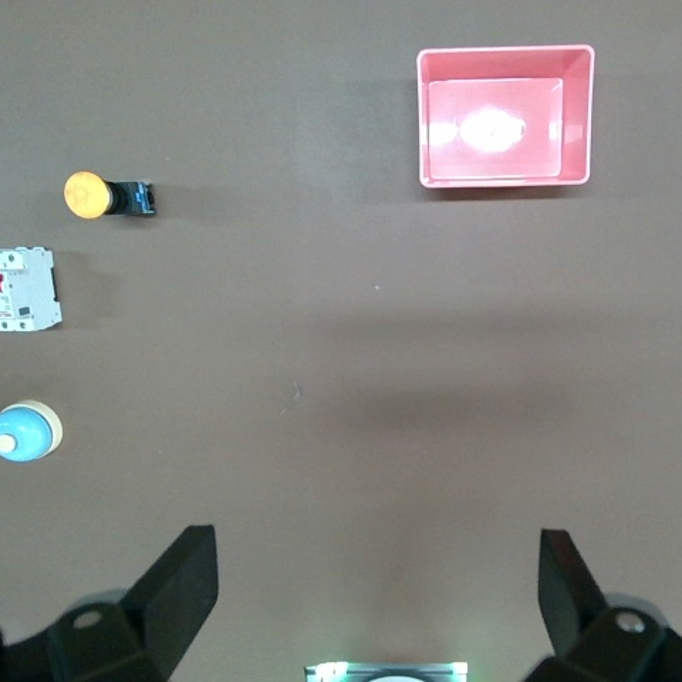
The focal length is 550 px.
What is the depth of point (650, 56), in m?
0.508
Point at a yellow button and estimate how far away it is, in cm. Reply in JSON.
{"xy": [90, 198], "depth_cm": 46.6}
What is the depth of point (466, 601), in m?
0.646
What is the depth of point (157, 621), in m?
0.116
